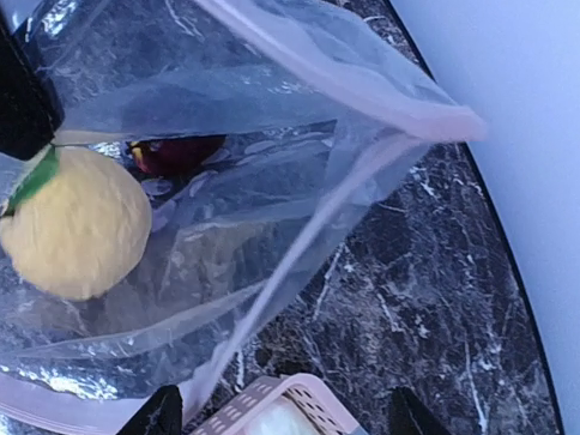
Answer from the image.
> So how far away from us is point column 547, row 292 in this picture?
Relative to the camera, point column 547, row 292 sits at a depth of 46.8 cm.
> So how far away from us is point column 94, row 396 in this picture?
Relative to the camera, point column 94, row 396 sits at a depth of 27.8 cm.
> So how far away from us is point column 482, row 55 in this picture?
Relative to the camera, point column 482, row 55 sits at a depth of 45.0 cm.
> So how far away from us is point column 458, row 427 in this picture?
Relative to the camera, point column 458, row 427 sits at a depth of 39.0 cm.
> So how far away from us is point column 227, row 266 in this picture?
Relative to the camera, point column 227, row 266 sits at a depth of 34.5 cm.
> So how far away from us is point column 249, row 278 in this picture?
Relative to the camera, point column 249, row 278 sits at a depth of 34.9 cm.
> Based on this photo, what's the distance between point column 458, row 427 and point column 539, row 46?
The straight-line distance between point column 458, row 427 and point column 539, row 46 is 43.7 cm.
